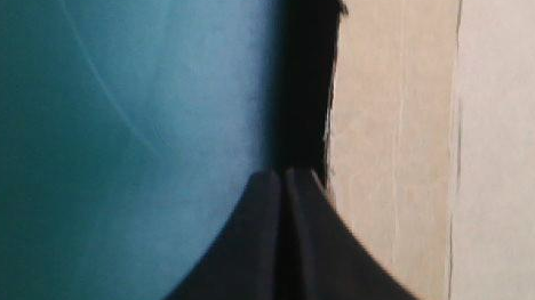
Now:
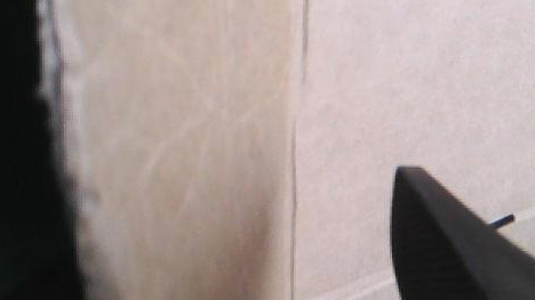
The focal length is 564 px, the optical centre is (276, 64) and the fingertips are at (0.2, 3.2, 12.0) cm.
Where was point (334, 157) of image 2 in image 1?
[477, 244]
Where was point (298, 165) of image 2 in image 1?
[454, 242]
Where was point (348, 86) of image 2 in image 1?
[485, 200]
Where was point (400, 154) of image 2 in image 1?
[524, 254]
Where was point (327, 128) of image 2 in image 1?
[472, 223]
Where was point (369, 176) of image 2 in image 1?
[501, 264]
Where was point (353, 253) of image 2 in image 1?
out of view
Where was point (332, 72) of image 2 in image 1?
[475, 190]
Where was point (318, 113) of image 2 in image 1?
[466, 212]
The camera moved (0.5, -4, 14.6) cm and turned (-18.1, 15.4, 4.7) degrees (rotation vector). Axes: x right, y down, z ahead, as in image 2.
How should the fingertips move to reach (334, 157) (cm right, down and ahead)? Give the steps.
Same point in image 1: (477, 244)
Lens distortion: small
Without the rotation = (477, 244) rotated by (18.1, -15.4, -4.7) degrees = (317, 45)
Shift in y = 45 - 157 = -112 px
Pixels from centre = 45 - 64 = -19 px
Depth = (focal length * move down - pixels from centre * move ahead) / shift = (564 * (-4) - (-19) * 14.6) / (-112) = (-2256 - (-277.4)) / (-112) = -1978.6 / (-112) = 17.7 cm
Right of the camera = (x - centre x) * depth / focal length = (334 - 276) * 17.7 / 564 = 1.8 cm
Down from the camera = (y - centre y) * depth / focal length = (157 - 64) * 17.7 / 564 = 2.9 cm
Offset = (right, down, depth) - fingertips = (1.8, 2.9, 17.7) - (0.2, 3.2, 12.0) = (1.6, -0.3, 5.7) cm
Would closing now pinch that exact spot? no
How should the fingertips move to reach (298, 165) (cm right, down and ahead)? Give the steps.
Same point in image 1: (454, 242)
Lens distortion: small
Without the rotation = (454, 242) rotated by (18.1, -15.4, -4.7) degrees = (297, 46)
Shift in y = 46 - 165 = -119 px
Pixels from centre = 46 - 64 = -18 px
Depth = (focal length * move down - pixels from centre * move ahead) / shift = (564 * (-4) - (-18) * 14.6) / (-119) = (-2256 - (-262.8)) / (-119) = -1993.2 / (-119) = 16.7 cm
Right of the camera = (x - centre x) * depth / focal length = (298 - 276) * 16.7 / 564 = 0.7 cm
Down from the camera = (y - centre y) * depth / focal length = (165 - 64) * 16.7 / 564 = 3.0 cm
Offset = (right, down, depth) - fingertips = (0.7, 3.0, 16.7) - (0.2, 3.2, 12.0) = (0.5, -0.2, 4.7) cm
Would closing now pinch that exact spot? no
